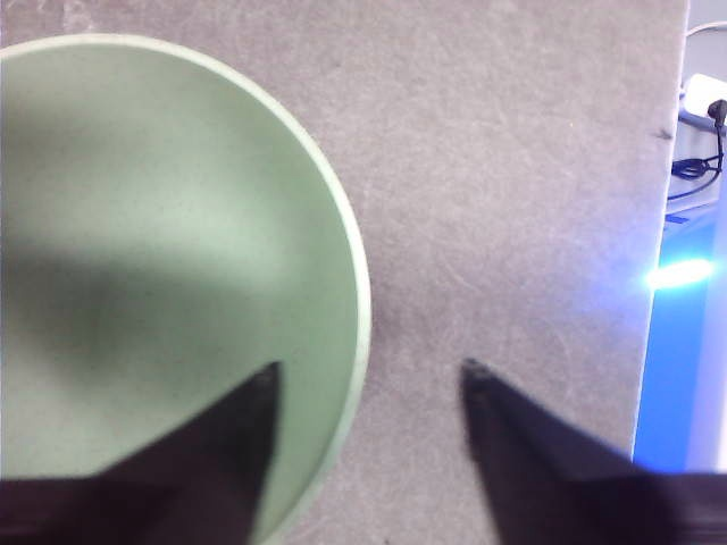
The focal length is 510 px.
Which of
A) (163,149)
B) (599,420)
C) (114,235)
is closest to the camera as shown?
(163,149)

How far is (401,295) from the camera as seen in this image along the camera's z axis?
0.831ft

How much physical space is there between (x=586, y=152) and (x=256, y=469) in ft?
0.739

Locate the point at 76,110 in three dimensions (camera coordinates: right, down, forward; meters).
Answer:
(-0.095, -0.052, 0.167)

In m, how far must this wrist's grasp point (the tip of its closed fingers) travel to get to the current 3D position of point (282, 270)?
0.080

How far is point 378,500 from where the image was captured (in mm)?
246

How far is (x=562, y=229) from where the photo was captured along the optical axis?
0.845ft

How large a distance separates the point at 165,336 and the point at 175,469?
5.96 inches

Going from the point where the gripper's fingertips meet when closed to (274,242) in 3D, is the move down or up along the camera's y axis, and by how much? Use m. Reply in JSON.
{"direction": "up", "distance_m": 0.039}

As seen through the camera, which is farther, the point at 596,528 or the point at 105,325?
the point at 105,325

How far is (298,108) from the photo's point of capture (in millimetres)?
258

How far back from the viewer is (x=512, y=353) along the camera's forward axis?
0.253 m

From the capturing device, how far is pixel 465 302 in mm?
254

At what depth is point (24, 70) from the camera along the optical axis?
148 mm

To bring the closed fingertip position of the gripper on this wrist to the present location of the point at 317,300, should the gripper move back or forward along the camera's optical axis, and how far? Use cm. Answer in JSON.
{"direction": "forward", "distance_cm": 5.1}

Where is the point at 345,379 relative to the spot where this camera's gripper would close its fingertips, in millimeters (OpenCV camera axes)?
(-8, 5, 19)

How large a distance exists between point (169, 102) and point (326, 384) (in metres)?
0.104

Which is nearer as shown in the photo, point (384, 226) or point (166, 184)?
point (166, 184)

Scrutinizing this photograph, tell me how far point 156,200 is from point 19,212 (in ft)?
0.151

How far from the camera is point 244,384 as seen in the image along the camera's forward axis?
0.115 metres

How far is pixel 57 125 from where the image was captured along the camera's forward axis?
16.9 cm

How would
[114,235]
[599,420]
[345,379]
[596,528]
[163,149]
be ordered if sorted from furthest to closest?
[599,420] → [114,235] → [163,149] → [345,379] → [596,528]

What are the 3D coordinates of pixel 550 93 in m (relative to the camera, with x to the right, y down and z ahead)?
(0.090, -0.091, 0.262)

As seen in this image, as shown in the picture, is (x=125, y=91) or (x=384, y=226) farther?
(x=384, y=226)

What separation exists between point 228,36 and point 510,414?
23.8cm

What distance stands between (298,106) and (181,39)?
0.220ft

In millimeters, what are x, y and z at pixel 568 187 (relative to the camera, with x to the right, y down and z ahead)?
(98, -43, 259)
